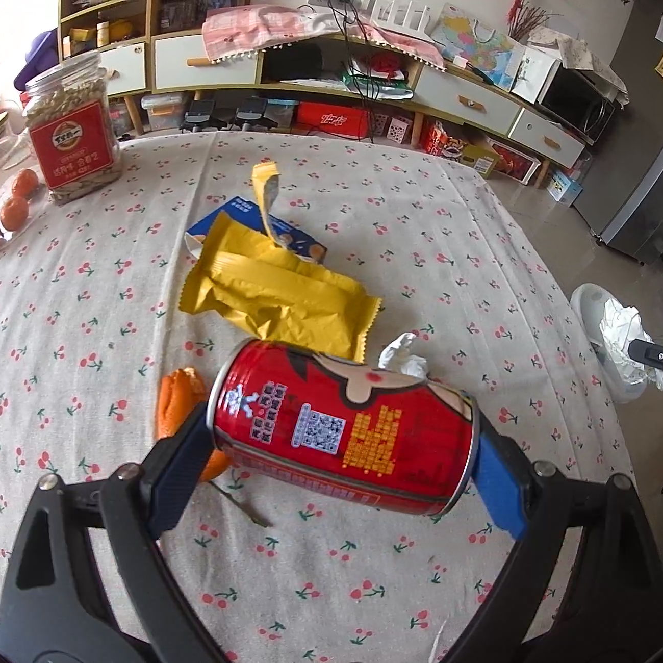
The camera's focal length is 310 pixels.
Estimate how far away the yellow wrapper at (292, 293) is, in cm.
19.9
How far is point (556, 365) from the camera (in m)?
0.233
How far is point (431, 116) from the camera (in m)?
1.012
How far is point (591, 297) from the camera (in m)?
0.362
